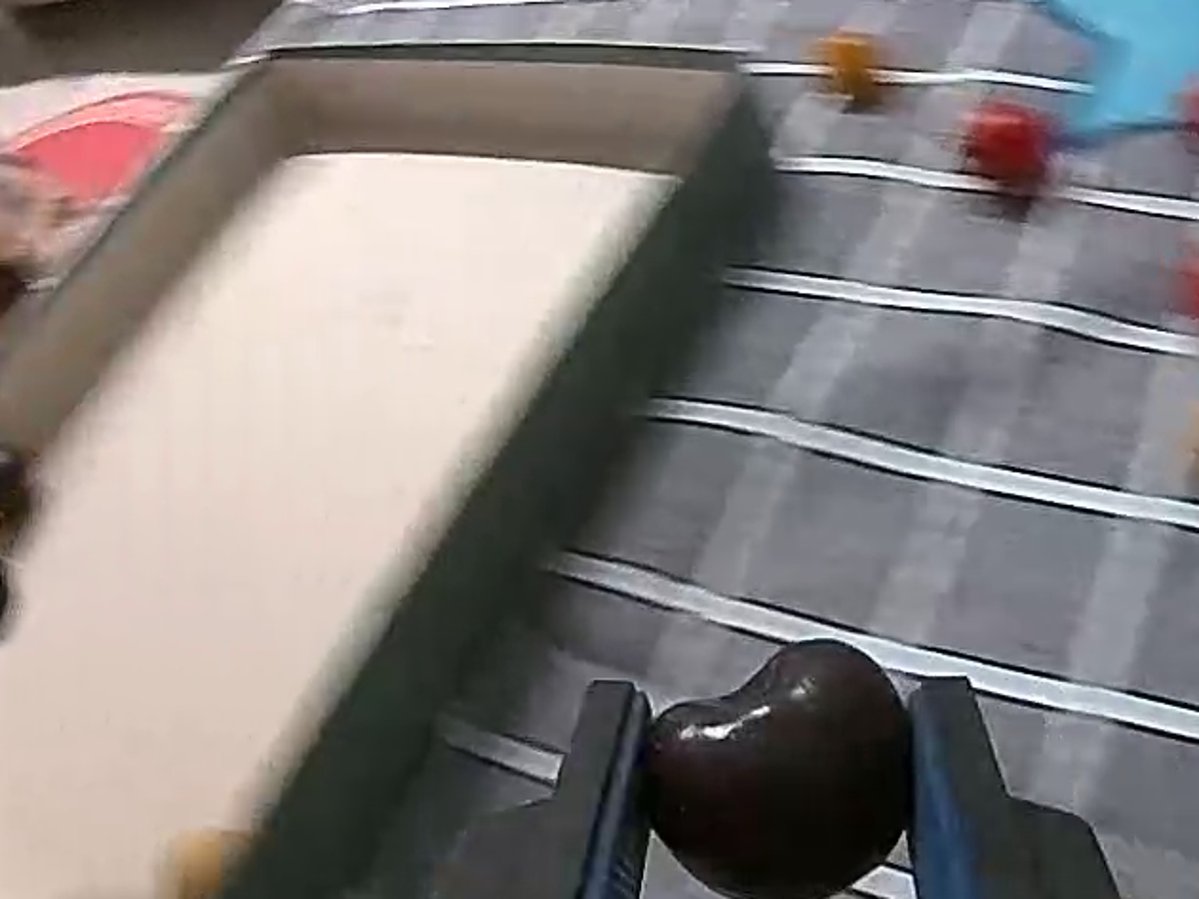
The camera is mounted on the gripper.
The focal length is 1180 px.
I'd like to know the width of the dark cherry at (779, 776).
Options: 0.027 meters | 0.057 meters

0.027 meters

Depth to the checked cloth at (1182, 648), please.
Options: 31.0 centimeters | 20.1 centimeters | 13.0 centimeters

20.1 centimeters

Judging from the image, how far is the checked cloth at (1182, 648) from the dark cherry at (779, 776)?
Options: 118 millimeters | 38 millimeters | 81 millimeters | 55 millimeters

118 millimeters

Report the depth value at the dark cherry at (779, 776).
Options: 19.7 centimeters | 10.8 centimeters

10.8 centimeters

